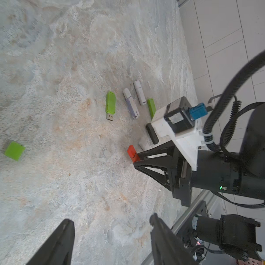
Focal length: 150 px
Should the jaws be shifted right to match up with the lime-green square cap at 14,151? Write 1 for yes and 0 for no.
0
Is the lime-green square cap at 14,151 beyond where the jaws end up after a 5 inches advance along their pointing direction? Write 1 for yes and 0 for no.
0
